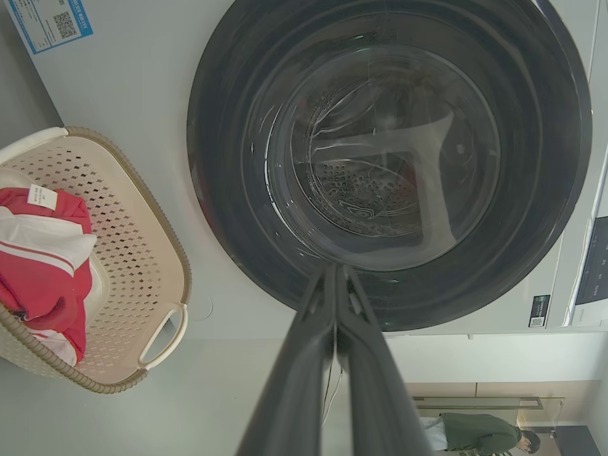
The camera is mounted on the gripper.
Determine whether pixel (97, 88) is positioned at a distance of less than 30cm from the camera. (yes/no)

no

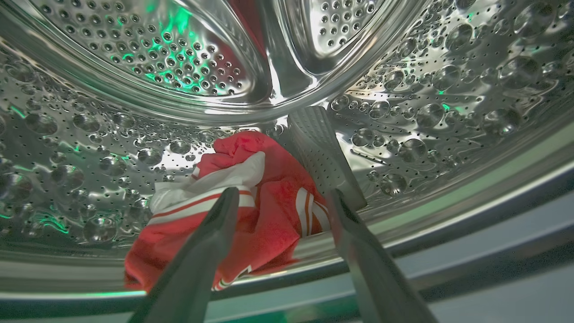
Determine whether pixel (354, 235) is positioned at a distance of less than 4cm from the camera. (yes/no)

no

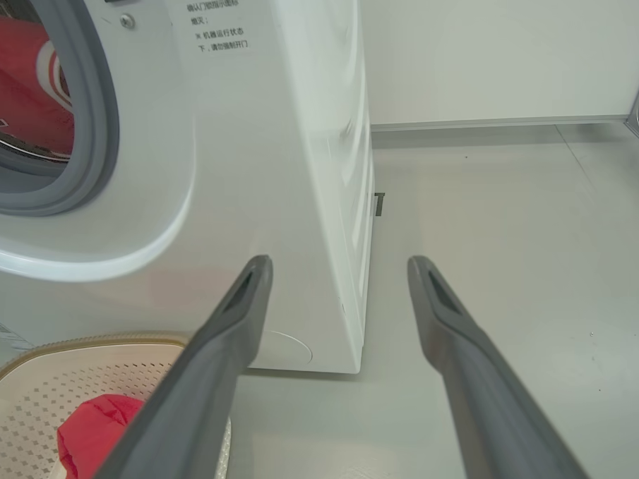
Determine whether the washing machine seen at (270, 156) is positioned at a distance of less than 30cm from the camera. (yes/no)

yes

